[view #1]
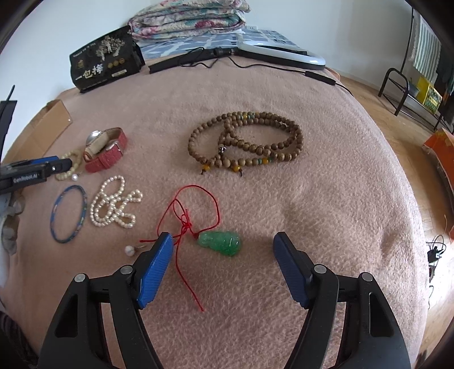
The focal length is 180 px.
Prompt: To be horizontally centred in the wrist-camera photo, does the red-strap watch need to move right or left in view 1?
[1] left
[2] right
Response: 2

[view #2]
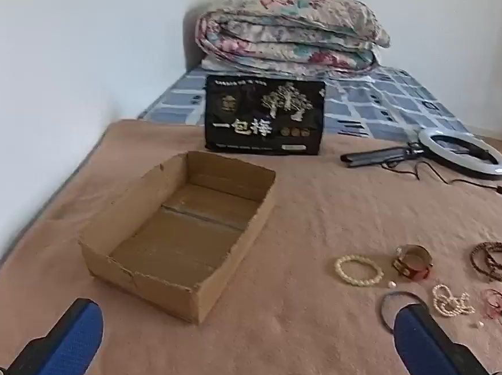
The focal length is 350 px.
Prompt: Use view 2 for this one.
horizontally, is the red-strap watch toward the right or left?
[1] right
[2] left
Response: 1

